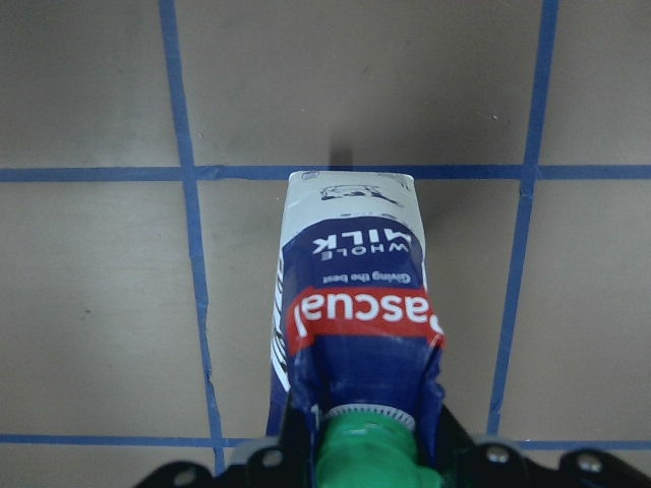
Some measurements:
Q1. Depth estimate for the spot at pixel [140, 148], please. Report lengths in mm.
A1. Around 326 mm.

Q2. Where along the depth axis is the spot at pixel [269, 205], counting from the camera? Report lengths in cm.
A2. 33.8 cm.

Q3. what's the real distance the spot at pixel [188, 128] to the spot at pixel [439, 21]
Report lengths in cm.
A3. I get 17.8 cm.

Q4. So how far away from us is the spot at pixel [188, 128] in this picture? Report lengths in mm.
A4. Close to 320 mm.

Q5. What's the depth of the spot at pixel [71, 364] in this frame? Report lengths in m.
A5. 0.390 m from the camera.

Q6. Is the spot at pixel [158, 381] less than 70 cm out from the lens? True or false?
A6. true

